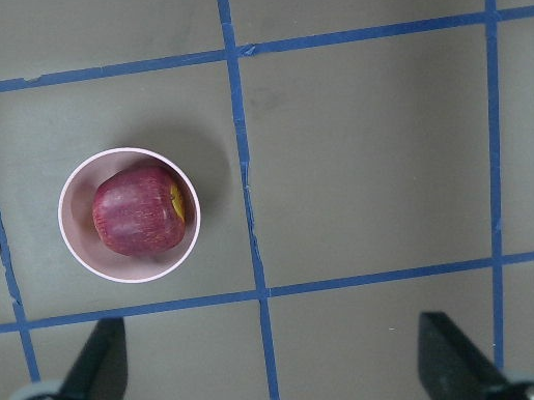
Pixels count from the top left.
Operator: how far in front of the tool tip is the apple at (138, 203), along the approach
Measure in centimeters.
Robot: 23.1 cm
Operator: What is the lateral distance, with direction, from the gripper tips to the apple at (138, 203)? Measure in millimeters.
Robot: Left: 91 mm
